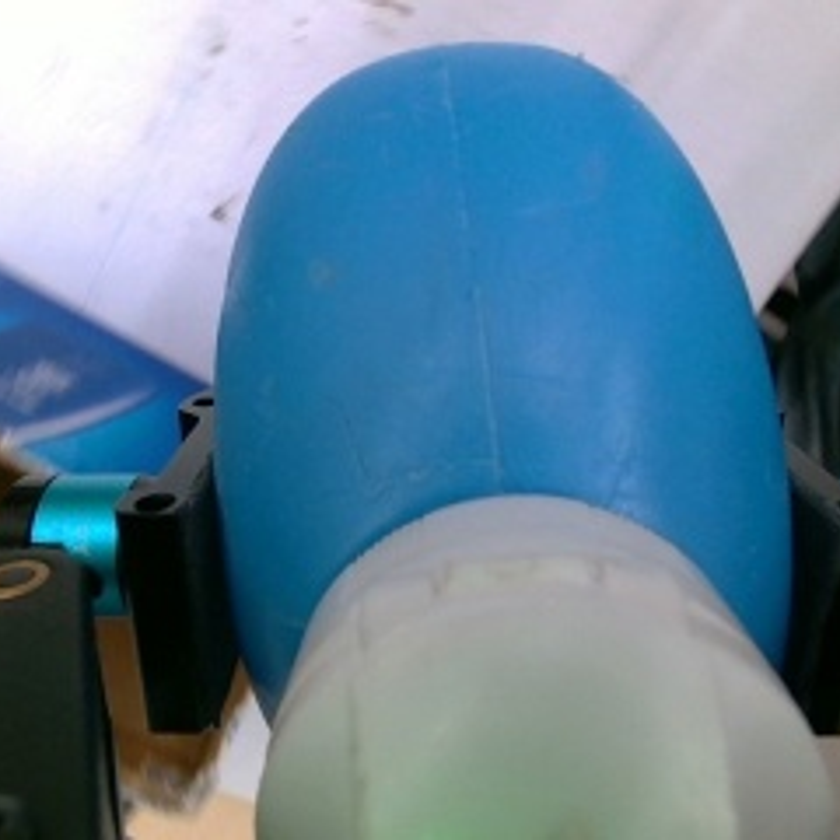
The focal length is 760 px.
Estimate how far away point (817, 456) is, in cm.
51.5
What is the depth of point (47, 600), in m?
0.070
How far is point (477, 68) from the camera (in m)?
0.092
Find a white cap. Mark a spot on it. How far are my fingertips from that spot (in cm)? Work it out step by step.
Where the fingertips would meet: at (470, 470), depth ~ 11.4 cm
White cap: at (537, 694), depth ~ 5.2 cm
Ahead = object depth - fingertip depth = 5.2 - 11.4 = -6.2 cm
Right of the fingertips ~ -0.1 cm
Down from the fingertips ~ 1.2 cm
Straight-line distance = sqrt(ahead**2 + right**2 + down**2) = sqrt((-6.2)**2 + (-0.1)**2 + 1.2**2) = 6.3 cm
